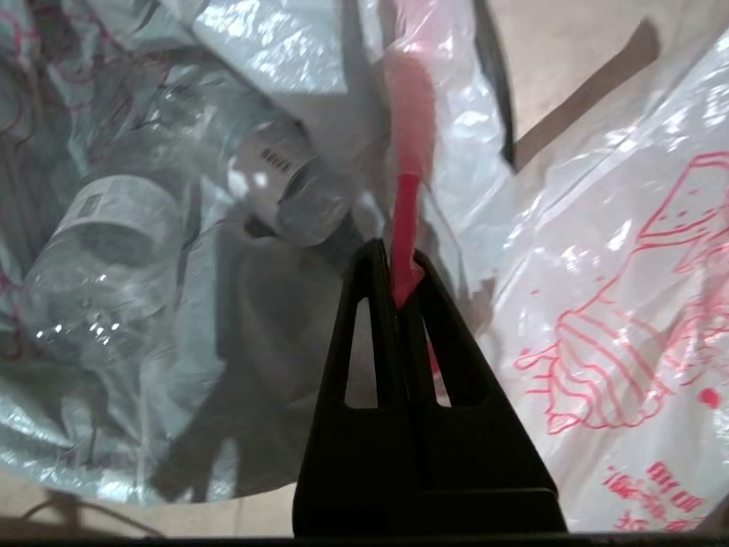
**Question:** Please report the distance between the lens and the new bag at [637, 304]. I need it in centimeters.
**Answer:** 39.2

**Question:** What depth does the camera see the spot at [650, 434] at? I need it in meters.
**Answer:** 0.402

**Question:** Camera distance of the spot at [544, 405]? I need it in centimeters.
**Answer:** 41.3

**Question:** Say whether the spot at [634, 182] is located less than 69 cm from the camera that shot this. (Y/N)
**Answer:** Y

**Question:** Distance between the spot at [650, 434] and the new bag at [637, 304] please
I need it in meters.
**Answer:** 0.110

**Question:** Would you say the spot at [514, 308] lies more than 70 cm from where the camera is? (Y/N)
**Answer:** N

